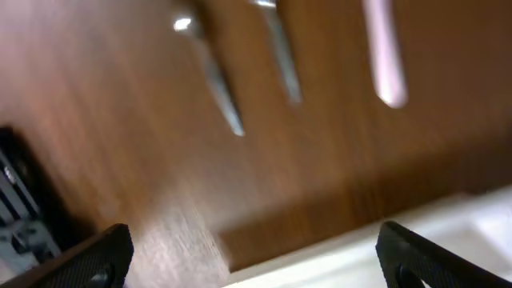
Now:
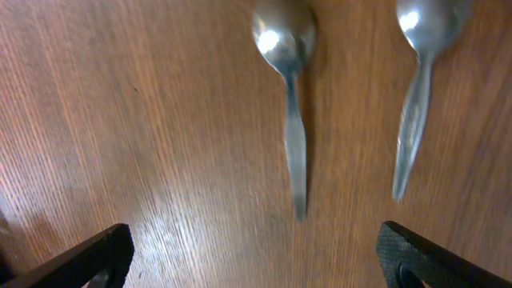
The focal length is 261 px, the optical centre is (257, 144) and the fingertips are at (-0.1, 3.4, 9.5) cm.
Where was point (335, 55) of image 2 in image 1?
[221, 23]
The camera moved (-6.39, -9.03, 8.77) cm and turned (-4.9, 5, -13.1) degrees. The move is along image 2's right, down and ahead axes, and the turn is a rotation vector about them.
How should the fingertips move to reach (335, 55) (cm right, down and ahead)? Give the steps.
In image 1: (221, 23)
Lens distortion: small
With the camera's turn undone = (221, 23) rotated by (4.9, -5, 13.1) degrees = (228, -15)
Parallax in x = 228 − 335 = -107 px
Pixels from centre = 228 − 257 = -29 px
Depth = (focal length × move right − pixels from centre × move ahead) ÷ parallax = (261 × (-6.39) − (-29) × 8.77) ÷ (-107) = (-1667.79 − (-254.33)) ÷ (-107) = -1413.46 ÷ (-107) = 13.2 cm
Right of the camera = (x − centre x) × depth ÷ focal length = (335 − 257) × 13.2 ÷ 261 = 3.9 cm
Down from the camera = (y − centre y) × depth ÷ focal length = (55 − 144) × 13.2 ÷ 261 = -4.5 cm
Offset = (right, down, depth) − fingertips = (3.9, -4.5, 13.2) − (-0.1, 3.4, 9.5) = (4.0, -7.9, 3.7) cm
Between the fingers? no
